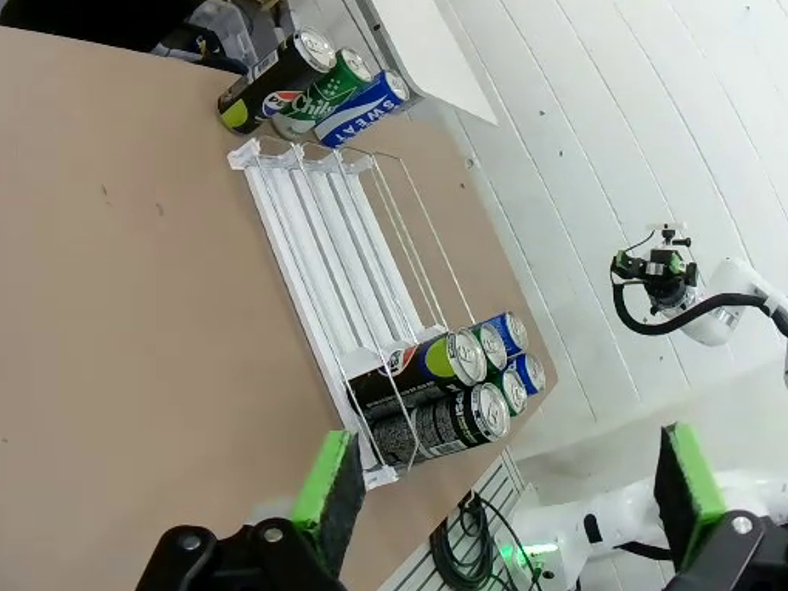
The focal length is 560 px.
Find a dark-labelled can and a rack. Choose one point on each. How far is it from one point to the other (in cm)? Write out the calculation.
Dark-labelled can: pixel (470, 418), depth ~ 48.7 cm
Rack: pixel (312, 195), depth ~ 65.7 cm
Gap in the image plane ~ 28.2 cm
Depth gap = 65.7 - 48.7 = 17.0 cm
Straight-line distance = sqrt(gap in the image plane**2 + depth gap**2) = sqrt(28.2**2 + 17.0**2) = 32.9 cm
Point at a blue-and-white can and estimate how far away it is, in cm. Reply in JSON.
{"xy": [529, 369], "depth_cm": 63.9}
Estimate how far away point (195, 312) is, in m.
0.450
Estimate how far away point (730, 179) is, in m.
1.688
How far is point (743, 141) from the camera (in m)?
1.654
